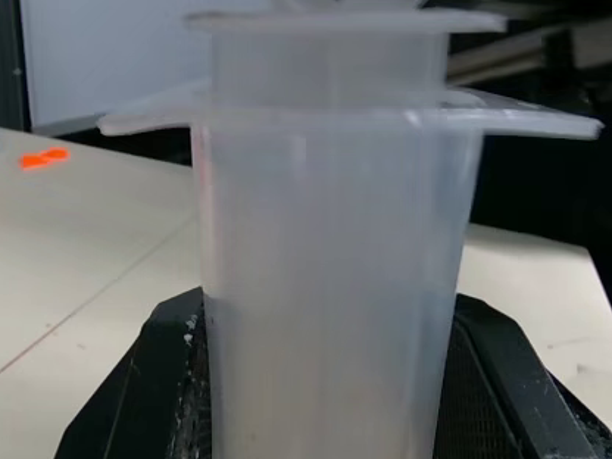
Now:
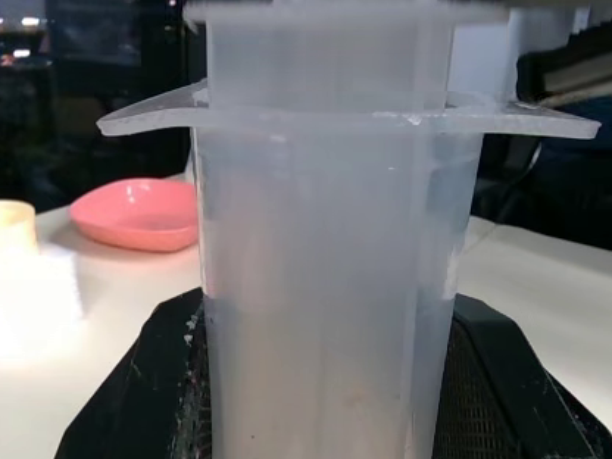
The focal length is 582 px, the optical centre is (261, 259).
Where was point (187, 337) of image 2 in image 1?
on the gripper
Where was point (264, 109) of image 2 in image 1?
moved
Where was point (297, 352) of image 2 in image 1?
moved
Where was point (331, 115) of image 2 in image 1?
moved
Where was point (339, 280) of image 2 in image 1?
moved
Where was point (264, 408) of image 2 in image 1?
moved
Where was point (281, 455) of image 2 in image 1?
moved
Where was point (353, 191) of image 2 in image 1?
moved
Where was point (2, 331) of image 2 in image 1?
out of view
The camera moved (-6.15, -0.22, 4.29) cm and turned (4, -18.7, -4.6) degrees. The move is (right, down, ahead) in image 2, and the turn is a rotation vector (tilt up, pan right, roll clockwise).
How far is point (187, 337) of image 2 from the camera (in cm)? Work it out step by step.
In image 1: it moves with the camera, so can't triangulate
Depth ≈ 7.9 cm
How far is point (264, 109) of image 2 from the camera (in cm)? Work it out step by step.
In image 1: it moved, so can't triangulate
Depth ≈ 6.7 cm
